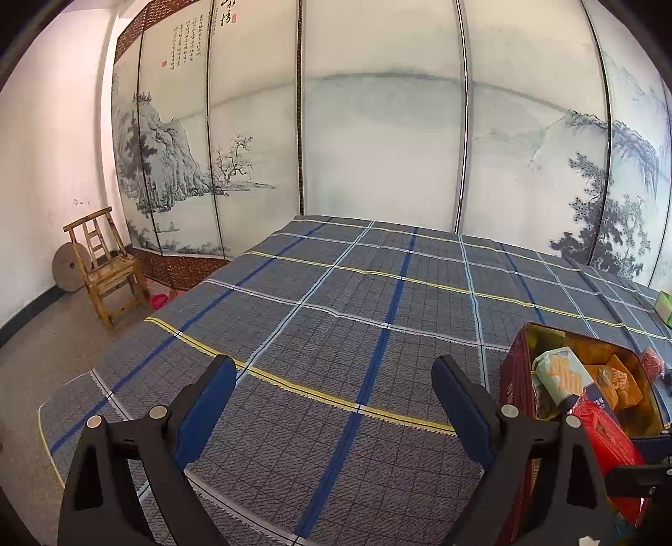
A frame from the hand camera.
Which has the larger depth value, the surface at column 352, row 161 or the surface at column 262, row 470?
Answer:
surface at column 352, row 161
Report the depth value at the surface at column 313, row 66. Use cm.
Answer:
58.0
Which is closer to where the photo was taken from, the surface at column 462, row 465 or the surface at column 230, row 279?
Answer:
surface at column 462, row 465
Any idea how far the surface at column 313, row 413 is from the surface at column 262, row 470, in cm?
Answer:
5.9
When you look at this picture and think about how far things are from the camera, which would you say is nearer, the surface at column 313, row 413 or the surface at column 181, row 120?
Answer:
surface at column 313, row 413
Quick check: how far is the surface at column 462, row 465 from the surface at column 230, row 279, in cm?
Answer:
35.7
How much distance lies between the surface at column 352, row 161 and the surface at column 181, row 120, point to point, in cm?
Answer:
87.1
